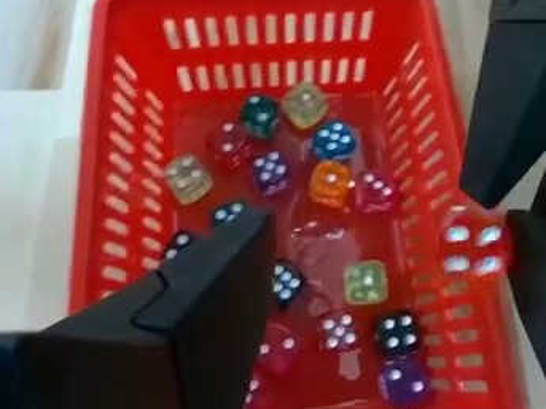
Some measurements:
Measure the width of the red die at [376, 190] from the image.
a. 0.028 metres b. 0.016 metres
b

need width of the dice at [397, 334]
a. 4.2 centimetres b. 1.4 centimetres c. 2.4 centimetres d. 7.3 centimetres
b

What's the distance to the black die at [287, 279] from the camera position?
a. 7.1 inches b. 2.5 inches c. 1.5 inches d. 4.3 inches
a

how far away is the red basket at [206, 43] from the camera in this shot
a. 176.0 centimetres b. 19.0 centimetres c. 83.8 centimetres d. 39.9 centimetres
b

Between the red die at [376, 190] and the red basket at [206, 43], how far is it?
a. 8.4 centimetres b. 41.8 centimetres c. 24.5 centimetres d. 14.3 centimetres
a

